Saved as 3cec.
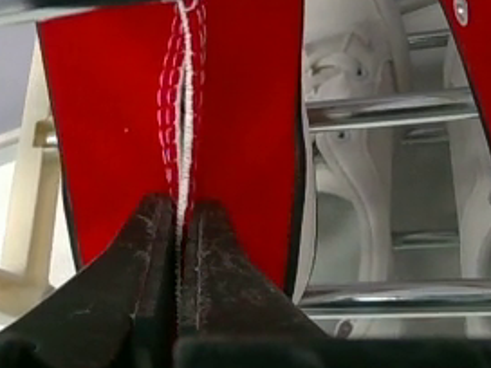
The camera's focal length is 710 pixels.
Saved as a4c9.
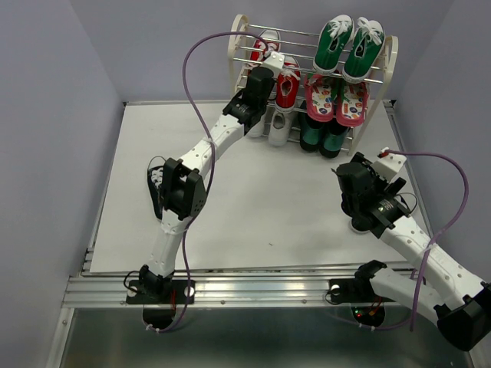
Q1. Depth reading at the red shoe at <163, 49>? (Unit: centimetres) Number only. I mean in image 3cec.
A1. 13.5

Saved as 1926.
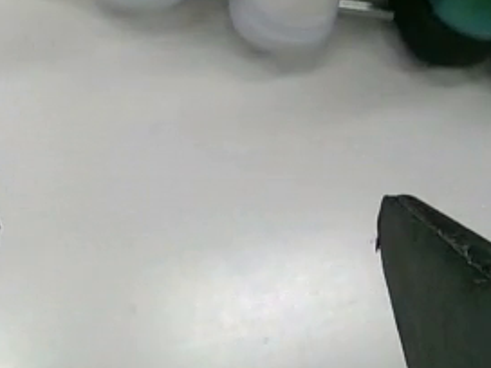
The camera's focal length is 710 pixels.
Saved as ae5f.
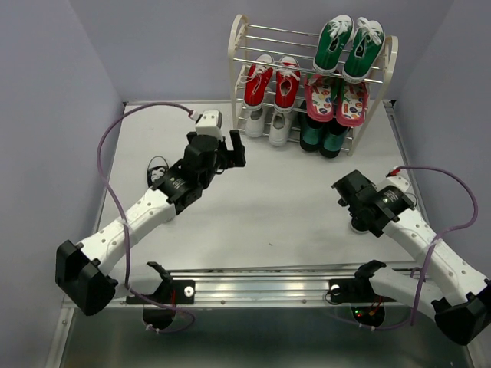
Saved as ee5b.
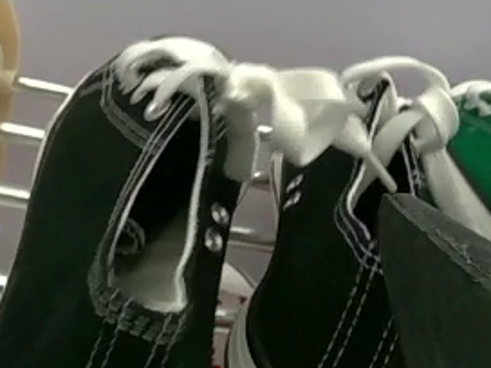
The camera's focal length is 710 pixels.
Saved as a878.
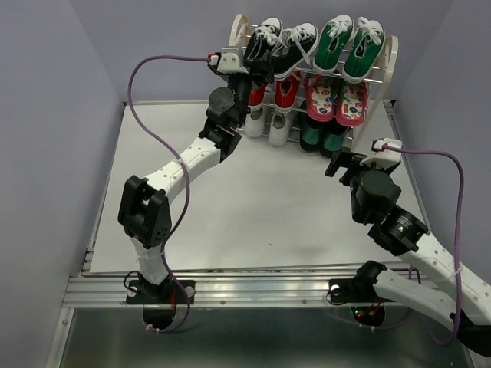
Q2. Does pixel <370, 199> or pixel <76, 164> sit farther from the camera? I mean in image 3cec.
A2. pixel <370, 199>

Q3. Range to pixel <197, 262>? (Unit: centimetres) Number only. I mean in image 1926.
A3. 43.2

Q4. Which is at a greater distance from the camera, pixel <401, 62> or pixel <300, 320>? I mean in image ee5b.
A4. pixel <401, 62>

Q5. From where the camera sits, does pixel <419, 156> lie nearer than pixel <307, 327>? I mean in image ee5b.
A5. No

